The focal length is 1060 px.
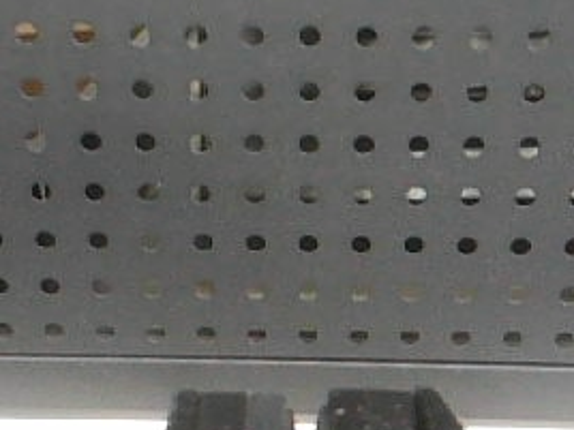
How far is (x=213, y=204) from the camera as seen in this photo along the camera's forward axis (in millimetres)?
323

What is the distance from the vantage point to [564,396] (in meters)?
0.34

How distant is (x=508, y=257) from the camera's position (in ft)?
1.06

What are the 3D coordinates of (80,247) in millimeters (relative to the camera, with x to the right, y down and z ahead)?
(-64, 10, 331)

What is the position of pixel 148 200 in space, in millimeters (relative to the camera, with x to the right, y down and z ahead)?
(-42, -5, 324)

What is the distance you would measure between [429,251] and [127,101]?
0.10m

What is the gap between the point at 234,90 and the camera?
309 millimetres

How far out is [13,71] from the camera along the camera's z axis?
31.0cm

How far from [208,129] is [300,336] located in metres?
0.07

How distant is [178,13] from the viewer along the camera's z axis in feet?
0.99

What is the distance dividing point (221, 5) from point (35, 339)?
4.94 inches

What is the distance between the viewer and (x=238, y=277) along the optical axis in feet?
1.09

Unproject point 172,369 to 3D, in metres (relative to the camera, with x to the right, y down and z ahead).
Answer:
(-0.037, 0.050, 0.345)

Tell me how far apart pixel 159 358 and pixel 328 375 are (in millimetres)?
55

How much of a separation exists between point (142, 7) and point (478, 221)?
118 mm

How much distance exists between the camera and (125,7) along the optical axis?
0.30 meters

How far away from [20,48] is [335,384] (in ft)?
0.47

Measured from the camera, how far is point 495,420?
1.132 ft
